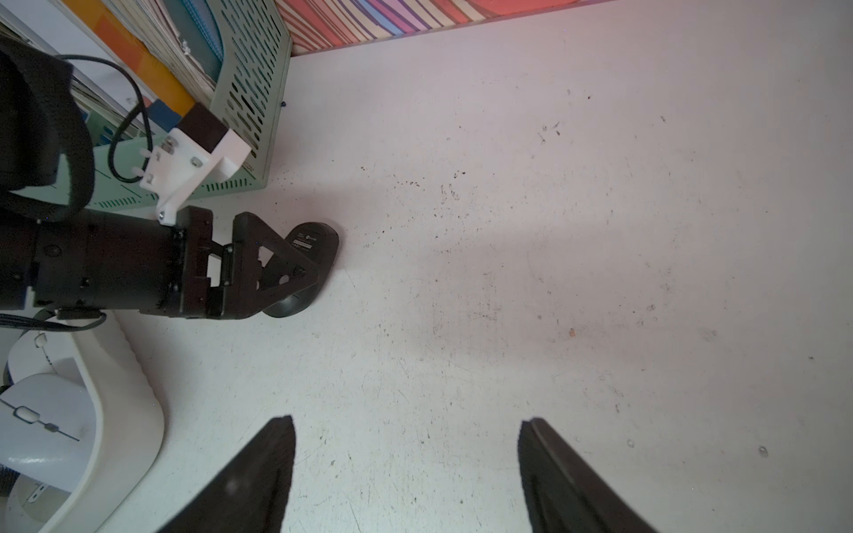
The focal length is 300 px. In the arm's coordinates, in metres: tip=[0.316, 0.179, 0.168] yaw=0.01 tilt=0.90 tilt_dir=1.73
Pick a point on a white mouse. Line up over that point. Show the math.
White mouse: pixel (57, 454)
Spot straight below the gripper: (448, 421)
Gap right in the picture ≈ -0.299 m
Gap up in the picture ≈ -0.026 m
Picture right, in the arm's axes = (cos(yaw), sin(yaw)) = (cos(0.01), sin(0.01)) = (1.000, 0.010)
Picture up, in the arm's axes = (-sin(yaw), cos(yaw)) = (-0.010, 1.000)
Move = gap right × picture right + gap up × picture up = -0.299 × (1.000, 0.010) + (-0.026) × (-0.010, 1.000) = (-0.299, -0.029) m
Target = tip + move = (0.316, 0.179) + (-0.299, -0.029) = (0.017, 0.150) m
Length of the move = √((-0.299)² + (-0.029)²) = 0.300 m
Lined up before the move (within 0.02 m)? 0.300 ≥ 0.02, so no
